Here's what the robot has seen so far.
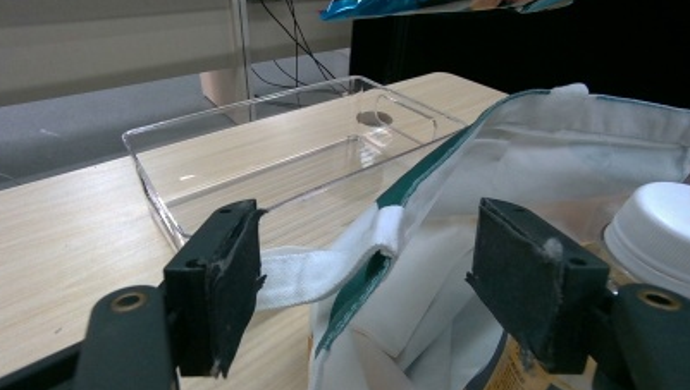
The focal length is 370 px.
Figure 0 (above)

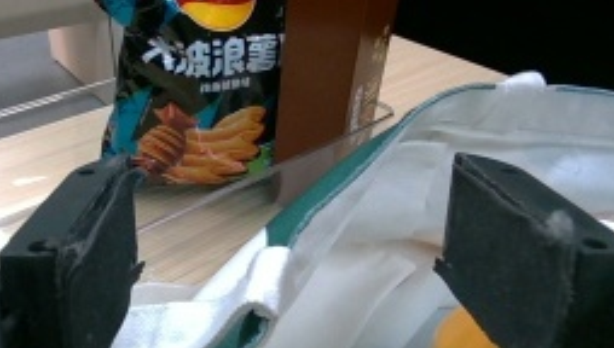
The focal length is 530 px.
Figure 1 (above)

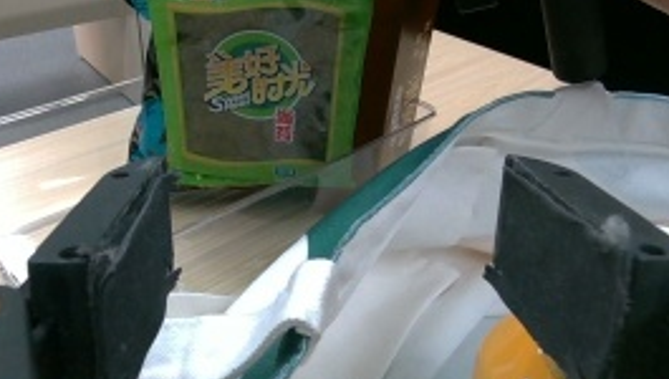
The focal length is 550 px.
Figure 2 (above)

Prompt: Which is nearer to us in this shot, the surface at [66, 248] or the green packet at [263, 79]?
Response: the surface at [66, 248]

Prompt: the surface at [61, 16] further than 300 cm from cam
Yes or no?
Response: no

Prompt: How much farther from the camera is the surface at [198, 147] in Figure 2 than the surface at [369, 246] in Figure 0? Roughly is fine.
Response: 17 cm

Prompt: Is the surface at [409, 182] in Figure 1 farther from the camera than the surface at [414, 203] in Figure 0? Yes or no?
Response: yes

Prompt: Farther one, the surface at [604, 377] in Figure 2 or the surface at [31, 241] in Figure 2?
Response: the surface at [31, 241] in Figure 2

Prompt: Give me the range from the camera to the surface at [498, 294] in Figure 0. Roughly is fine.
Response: 9 cm

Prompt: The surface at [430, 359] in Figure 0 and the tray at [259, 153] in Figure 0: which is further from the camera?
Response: the tray at [259, 153] in Figure 0

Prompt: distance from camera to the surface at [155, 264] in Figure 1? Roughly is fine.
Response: 33 cm

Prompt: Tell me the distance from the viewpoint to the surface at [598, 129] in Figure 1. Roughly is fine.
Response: 29 cm

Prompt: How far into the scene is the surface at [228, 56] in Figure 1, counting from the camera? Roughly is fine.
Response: 31 cm

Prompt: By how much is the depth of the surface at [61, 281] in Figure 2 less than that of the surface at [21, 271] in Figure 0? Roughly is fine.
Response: 21 cm

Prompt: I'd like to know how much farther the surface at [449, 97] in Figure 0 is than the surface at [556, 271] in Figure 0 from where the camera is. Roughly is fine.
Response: 53 cm

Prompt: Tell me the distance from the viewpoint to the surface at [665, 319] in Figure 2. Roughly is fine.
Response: 7 cm

